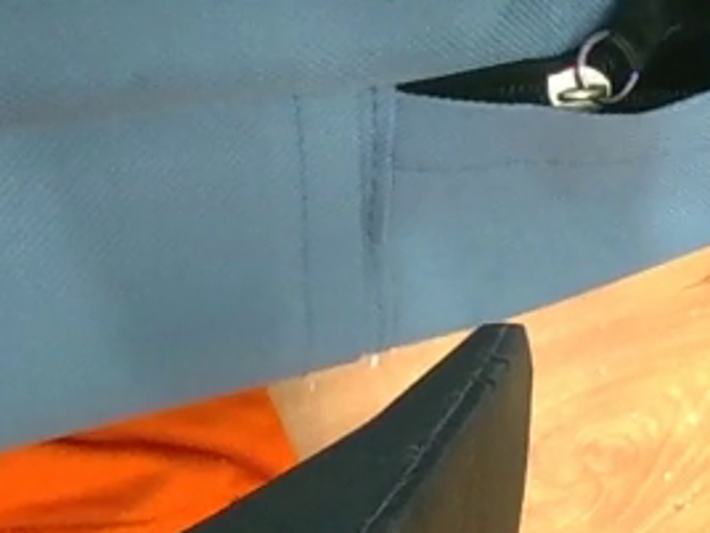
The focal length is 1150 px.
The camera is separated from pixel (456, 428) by 12.5 cm.
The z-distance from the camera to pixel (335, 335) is 21.9 cm.
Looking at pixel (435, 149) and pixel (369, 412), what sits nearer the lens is pixel (435, 149).
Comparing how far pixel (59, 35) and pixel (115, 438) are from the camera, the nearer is pixel (59, 35).
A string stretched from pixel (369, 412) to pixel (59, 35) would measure 12.9 cm.
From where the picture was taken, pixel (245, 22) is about 17.5 cm away.
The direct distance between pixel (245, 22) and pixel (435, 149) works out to 4.5 cm.
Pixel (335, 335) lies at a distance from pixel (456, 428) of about 9.5 cm.
